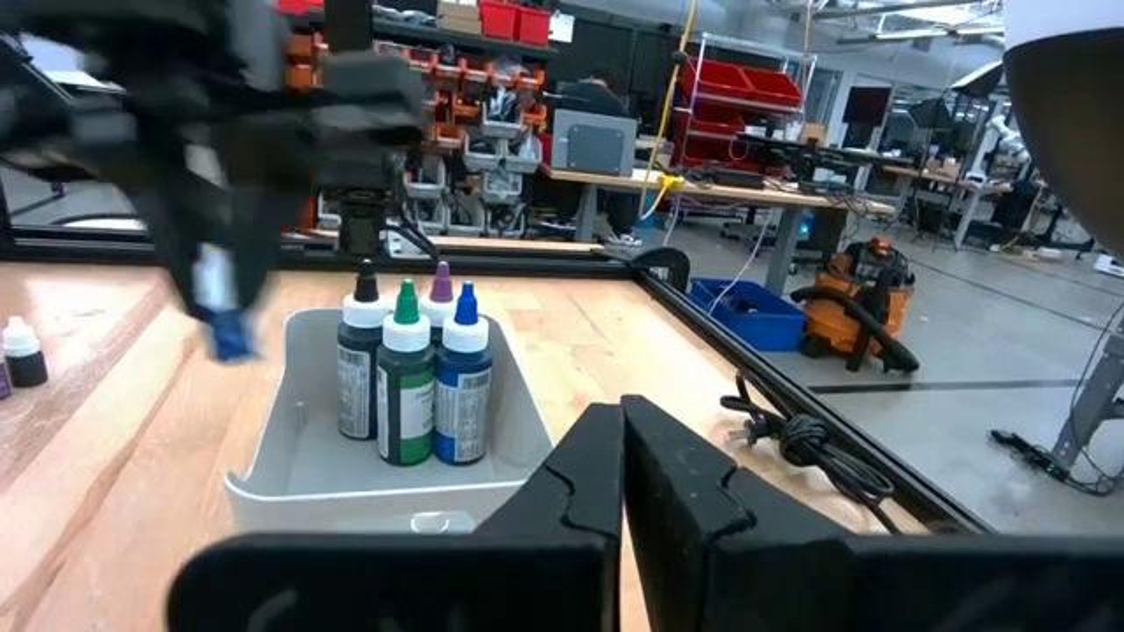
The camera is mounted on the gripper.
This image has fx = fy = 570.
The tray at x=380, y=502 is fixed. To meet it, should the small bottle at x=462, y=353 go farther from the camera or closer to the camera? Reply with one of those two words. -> Closer.
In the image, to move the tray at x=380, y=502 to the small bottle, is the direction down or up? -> Up.
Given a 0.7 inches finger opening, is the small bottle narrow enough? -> Nope.
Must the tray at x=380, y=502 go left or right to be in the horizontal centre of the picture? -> Right.
